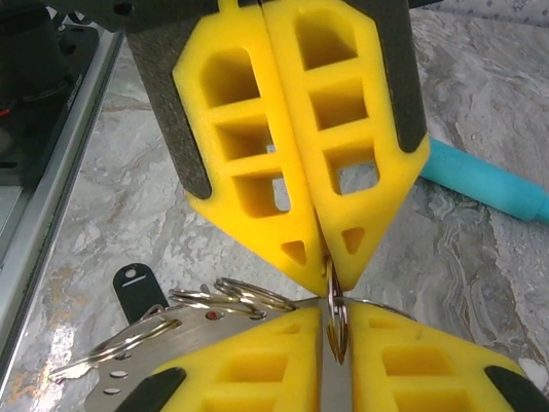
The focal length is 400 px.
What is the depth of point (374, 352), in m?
0.068
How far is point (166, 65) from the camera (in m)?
0.077
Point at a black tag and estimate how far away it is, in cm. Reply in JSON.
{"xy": [135, 286], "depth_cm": 23.3}
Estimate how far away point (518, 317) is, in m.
0.276
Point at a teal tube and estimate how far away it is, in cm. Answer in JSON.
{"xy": [492, 184], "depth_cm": 32.5}
